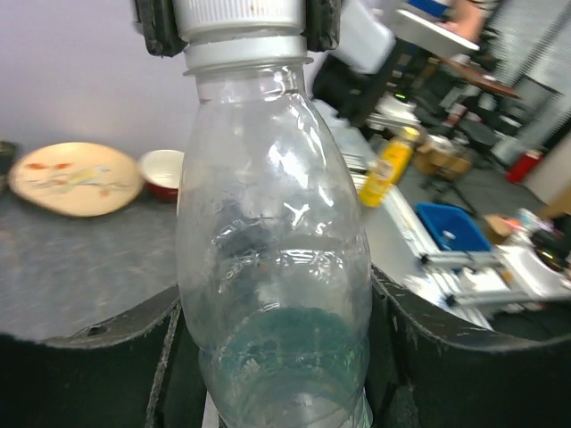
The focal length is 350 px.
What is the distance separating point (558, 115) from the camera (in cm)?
347.4

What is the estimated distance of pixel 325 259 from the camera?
83 millimetres

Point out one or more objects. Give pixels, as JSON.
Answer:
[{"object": "clear bottle", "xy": [272, 267]}]

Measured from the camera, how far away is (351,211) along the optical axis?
9.3 centimetres

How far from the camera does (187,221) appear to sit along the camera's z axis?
0.087m

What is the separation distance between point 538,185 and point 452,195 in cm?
140.1

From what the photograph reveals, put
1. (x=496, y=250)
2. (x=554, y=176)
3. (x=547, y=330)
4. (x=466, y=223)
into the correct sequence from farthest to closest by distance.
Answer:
(x=554, y=176)
(x=466, y=223)
(x=496, y=250)
(x=547, y=330)

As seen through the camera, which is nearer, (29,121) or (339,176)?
(339,176)

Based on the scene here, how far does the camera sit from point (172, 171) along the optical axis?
0.701 meters

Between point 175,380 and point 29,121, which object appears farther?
point 29,121

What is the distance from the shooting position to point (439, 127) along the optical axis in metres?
3.521

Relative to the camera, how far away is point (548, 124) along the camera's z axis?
3548 millimetres

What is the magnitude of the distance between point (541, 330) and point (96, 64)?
1093 mm

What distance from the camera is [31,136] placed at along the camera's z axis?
2.178 feet

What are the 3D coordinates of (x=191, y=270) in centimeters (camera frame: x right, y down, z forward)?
(-2.4, 1.4, 8.6)

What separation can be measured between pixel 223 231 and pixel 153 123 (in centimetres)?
71.3

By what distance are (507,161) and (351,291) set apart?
453.6cm

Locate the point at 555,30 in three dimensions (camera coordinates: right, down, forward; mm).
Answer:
(2598, -1813, 3398)
